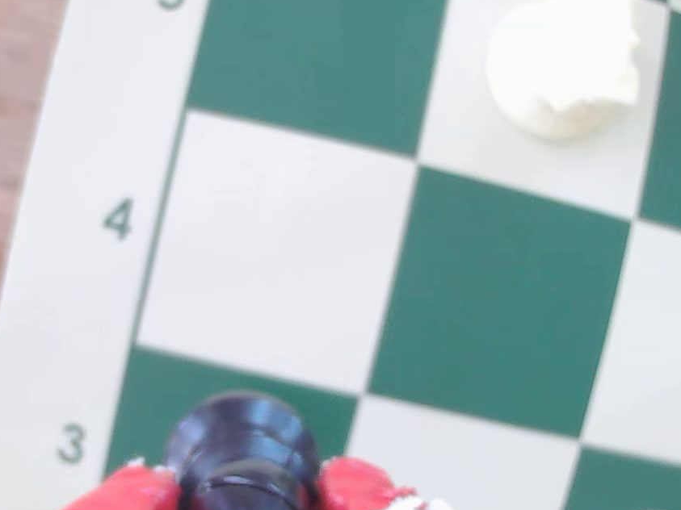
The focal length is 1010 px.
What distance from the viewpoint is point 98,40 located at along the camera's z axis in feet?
0.50

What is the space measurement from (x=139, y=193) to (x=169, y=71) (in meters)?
0.02

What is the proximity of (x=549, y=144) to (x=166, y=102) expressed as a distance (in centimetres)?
6.1

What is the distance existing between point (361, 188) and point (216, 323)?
0.03 meters

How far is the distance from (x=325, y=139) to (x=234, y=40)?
2.1 centimetres

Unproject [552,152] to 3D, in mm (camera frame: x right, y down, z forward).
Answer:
(34, -16, 155)

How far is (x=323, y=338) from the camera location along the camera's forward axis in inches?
6.11

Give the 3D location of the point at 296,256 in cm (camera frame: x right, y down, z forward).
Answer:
(-0.7, 0.0, 15.5)

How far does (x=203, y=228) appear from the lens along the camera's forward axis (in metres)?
0.15

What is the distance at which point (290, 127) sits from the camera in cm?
15.4

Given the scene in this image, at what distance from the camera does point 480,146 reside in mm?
155

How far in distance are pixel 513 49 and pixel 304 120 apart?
35 millimetres

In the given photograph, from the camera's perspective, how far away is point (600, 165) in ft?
0.51

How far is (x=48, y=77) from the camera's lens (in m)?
0.15

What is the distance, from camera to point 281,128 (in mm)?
154

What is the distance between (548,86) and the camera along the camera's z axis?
0.444 ft

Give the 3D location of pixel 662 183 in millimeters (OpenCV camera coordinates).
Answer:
(54, -12, 156)
